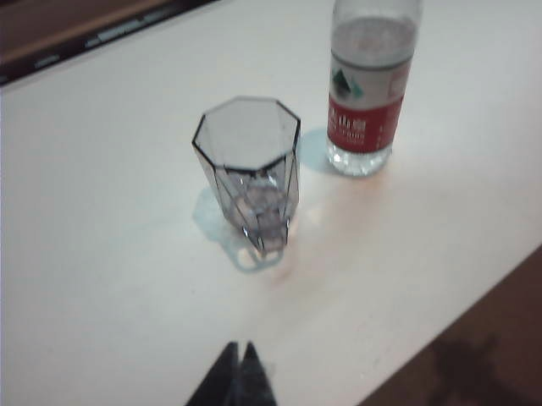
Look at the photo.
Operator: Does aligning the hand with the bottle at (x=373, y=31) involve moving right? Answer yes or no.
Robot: yes
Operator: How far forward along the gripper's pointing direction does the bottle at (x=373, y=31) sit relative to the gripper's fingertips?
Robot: 8.7 inches
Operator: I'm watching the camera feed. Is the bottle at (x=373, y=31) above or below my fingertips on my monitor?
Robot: above
